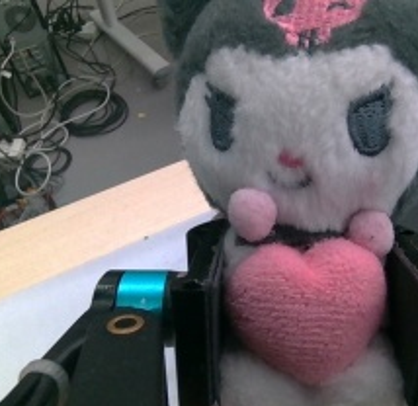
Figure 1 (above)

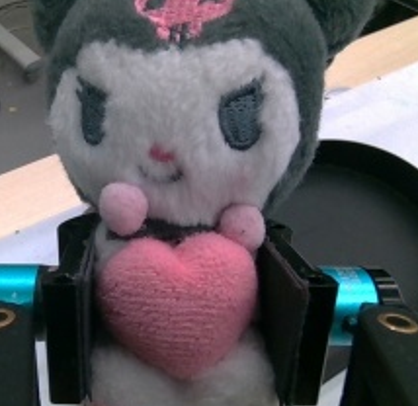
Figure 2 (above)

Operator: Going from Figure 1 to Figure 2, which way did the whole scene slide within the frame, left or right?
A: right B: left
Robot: B: left
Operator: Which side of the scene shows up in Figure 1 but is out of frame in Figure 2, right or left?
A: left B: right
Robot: A: left
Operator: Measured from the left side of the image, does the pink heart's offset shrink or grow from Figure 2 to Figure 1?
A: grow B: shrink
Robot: A: grow
